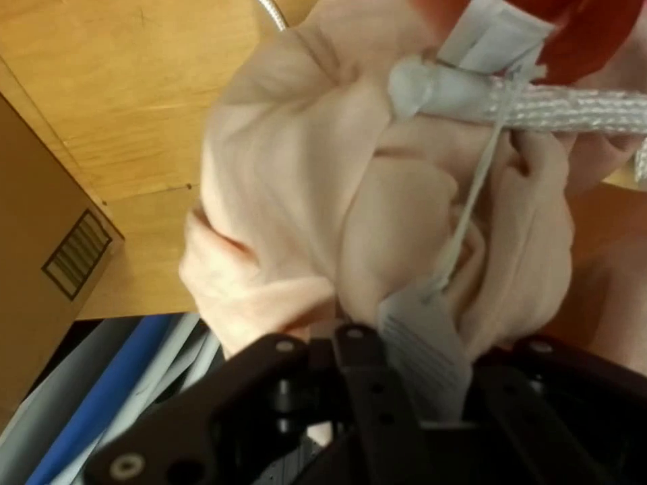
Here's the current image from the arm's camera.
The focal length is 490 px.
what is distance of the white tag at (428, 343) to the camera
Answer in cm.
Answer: About 12 centimetres.
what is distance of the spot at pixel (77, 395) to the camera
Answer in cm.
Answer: About 114 centimetres.
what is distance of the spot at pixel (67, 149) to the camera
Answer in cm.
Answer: About 39 centimetres.
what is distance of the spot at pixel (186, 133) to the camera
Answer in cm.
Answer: About 37 centimetres.
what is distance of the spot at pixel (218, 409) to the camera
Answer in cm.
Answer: About 10 centimetres.
